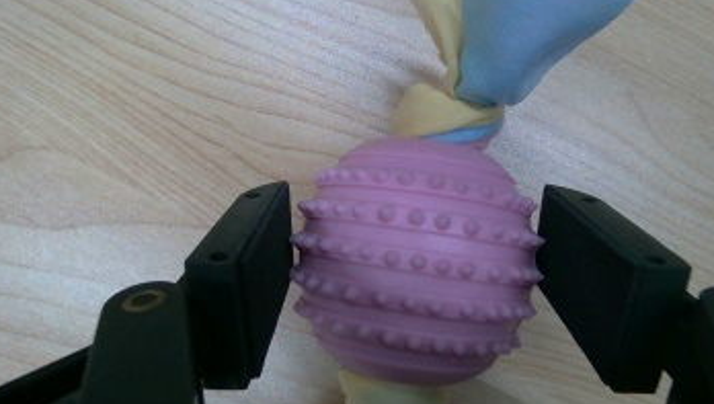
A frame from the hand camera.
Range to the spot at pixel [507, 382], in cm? 13.3 centimeters
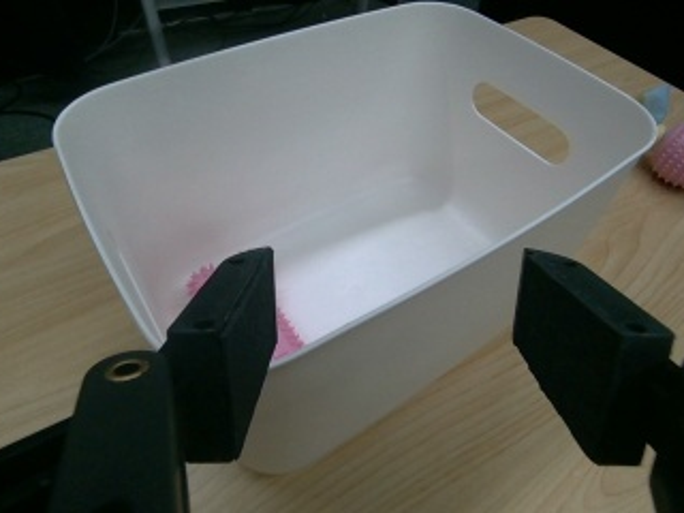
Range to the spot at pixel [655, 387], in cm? 6.9 centimeters
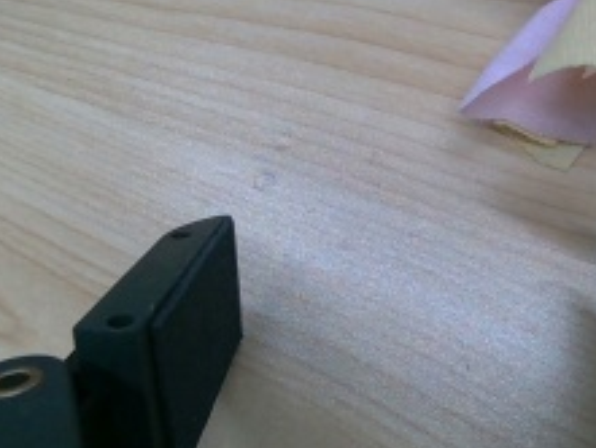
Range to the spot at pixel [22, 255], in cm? 12.1 centimeters
